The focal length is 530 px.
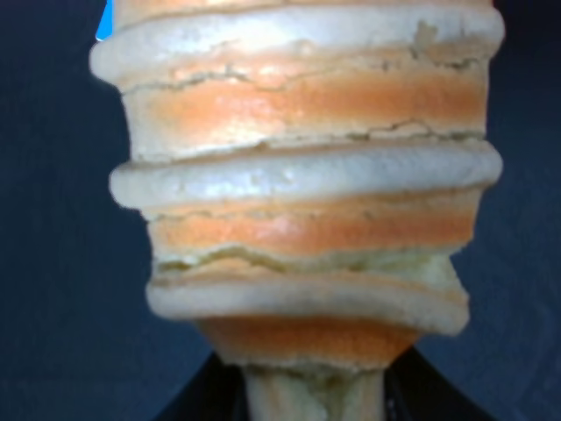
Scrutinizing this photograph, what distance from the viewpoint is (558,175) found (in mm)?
245

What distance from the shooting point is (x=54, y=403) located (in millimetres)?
319

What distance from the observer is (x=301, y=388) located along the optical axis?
0.077 m

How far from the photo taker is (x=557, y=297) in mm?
247

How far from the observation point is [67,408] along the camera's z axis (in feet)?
1.040

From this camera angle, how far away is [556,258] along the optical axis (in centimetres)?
24.7
